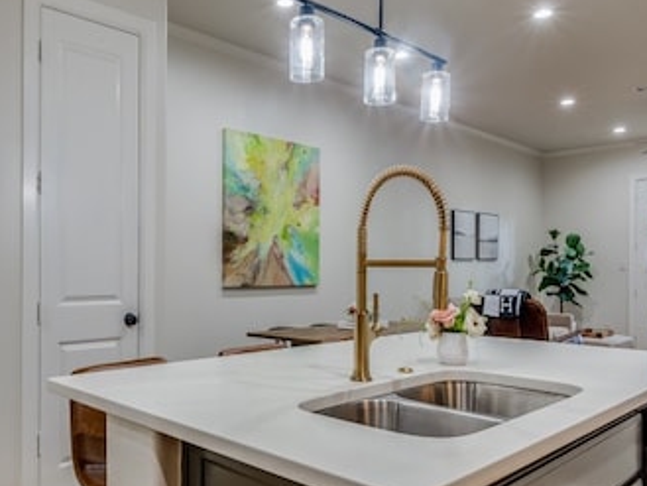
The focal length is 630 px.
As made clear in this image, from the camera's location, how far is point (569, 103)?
662cm

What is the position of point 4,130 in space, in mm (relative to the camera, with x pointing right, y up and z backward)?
(-1361, 476, -2604)

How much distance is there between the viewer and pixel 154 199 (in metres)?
3.14

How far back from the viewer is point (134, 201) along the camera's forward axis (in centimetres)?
307

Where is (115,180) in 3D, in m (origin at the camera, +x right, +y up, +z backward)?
(-1.01, 0.30, -2.99)

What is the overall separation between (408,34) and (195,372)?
348 centimetres

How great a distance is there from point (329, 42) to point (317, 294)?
2.02 meters

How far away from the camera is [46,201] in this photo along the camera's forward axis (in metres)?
2.73

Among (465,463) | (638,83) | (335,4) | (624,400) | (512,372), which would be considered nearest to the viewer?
(465,463)

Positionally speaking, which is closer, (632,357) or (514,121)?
(632,357)

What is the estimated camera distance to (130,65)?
308 centimetres

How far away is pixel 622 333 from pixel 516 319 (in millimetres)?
4715

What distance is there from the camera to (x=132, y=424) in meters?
1.28

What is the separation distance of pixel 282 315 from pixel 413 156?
2.52m

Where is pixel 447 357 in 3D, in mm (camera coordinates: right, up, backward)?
(366, -348, -1944)

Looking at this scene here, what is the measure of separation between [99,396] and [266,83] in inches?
160

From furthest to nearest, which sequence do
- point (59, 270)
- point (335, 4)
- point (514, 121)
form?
point (514, 121) → point (335, 4) → point (59, 270)

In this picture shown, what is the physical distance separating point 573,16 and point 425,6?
101 cm

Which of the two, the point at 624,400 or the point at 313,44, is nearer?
the point at 624,400

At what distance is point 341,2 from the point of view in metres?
3.99

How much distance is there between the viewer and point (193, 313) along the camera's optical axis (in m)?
4.39

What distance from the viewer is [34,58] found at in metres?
2.70

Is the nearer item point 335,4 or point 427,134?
point 335,4
